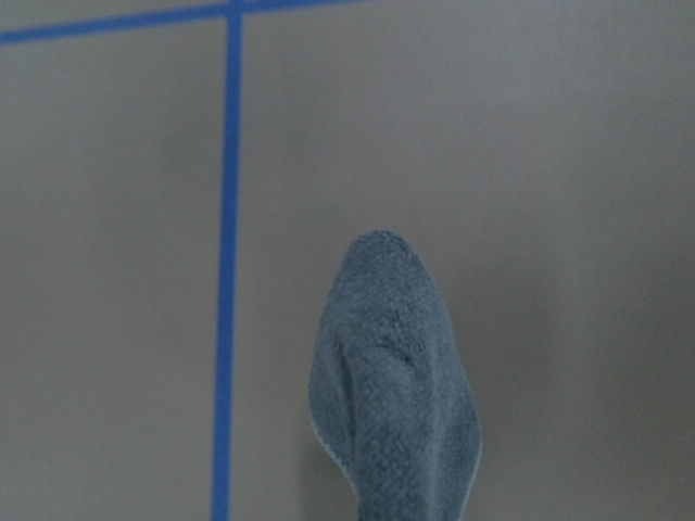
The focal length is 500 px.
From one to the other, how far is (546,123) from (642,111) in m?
0.051

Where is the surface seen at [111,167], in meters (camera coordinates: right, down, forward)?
(-0.155, -0.060, 0.328)

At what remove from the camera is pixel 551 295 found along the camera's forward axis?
0.880 feet

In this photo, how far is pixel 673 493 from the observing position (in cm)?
24.4

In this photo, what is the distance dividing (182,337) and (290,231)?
9.0cm

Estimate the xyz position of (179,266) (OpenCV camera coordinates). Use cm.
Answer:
(-10.4, 0.5, 30.7)

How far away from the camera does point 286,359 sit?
0.941ft

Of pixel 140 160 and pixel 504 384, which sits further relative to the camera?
pixel 140 160

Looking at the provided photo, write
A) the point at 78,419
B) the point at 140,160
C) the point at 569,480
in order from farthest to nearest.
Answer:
the point at 140,160
the point at 78,419
the point at 569,480

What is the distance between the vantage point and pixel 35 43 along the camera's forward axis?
356 mm

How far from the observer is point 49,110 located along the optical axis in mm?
344

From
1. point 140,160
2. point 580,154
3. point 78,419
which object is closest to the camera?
point 580,154

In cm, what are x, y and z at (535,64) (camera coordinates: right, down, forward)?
(10.9, -11.3, 29.2)

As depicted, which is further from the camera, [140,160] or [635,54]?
[140,160]

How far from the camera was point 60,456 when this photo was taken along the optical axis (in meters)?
0.300

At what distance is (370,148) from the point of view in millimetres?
300

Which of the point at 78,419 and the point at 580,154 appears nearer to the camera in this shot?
the point at 580,154

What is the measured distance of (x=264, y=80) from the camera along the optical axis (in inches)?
12.58

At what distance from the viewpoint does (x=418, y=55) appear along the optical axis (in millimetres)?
305

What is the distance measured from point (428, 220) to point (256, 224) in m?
0.103

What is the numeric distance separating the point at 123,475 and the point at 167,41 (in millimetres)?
276

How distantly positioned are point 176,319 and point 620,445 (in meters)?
0.252

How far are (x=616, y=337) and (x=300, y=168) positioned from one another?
19.8cm
